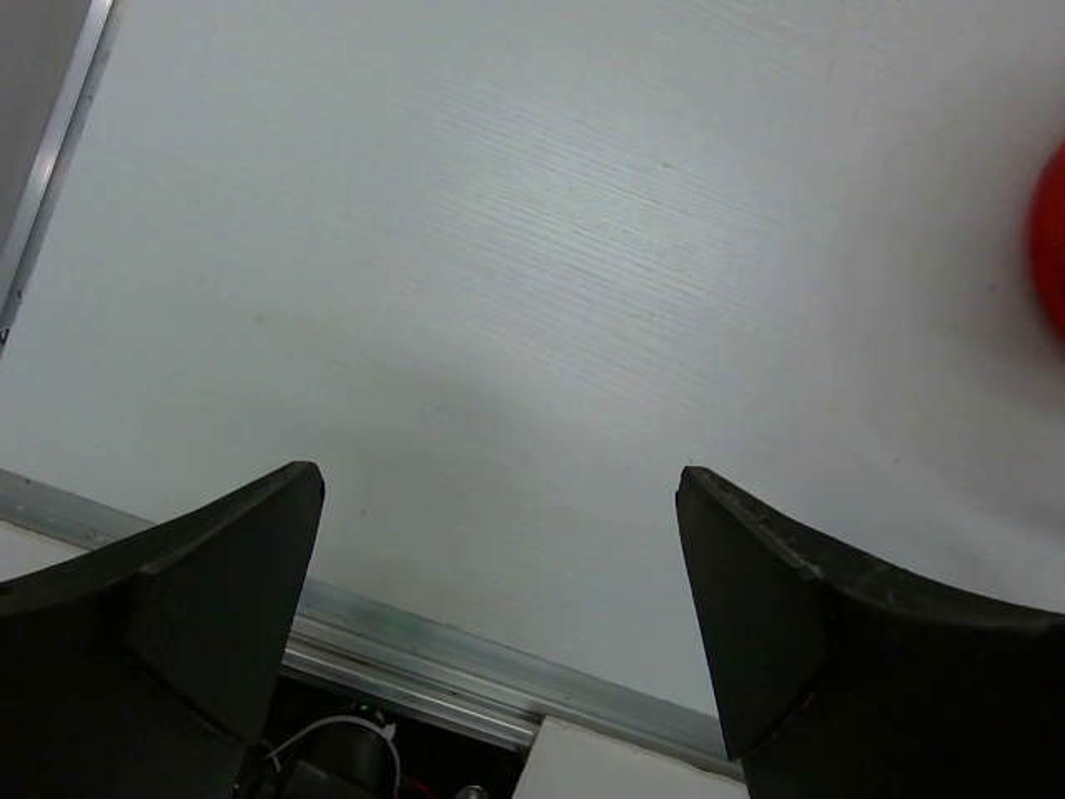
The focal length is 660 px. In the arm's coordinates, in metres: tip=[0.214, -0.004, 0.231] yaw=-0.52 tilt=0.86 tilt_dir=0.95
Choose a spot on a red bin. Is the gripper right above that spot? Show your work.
Red bin: at (1054, 232)
Spot straight below the gripper: (469, 421)
Offset right in the image ≈ 0.330 m
Offset up in the image ≈ 0.107 m
Image right, in the arm's axes = (cos(yaw), sin(yaw)) = (cos(-0.52), sin(-0.52)) = (0.868, -0.497)
Image up, in the arm's axes = (-sin(yaw), cos(yaw)) = (0.497, 0.868)
Move = offset right * image right + offset up * image up = 0.330 * (0.868, -0.497) + 0.107 * (0.497, 0.868) = (0.340, -0.071) m
Target = tip + move = (0.214, -0.004) + (0.340, -0.071) = (0.554, -0.075) m
Distance to move = sqrt(0.340^2 + (-0.071)^2) = 0.347 m
Lined up (within 0.02 m)? 0.347 >= 0.02, so no
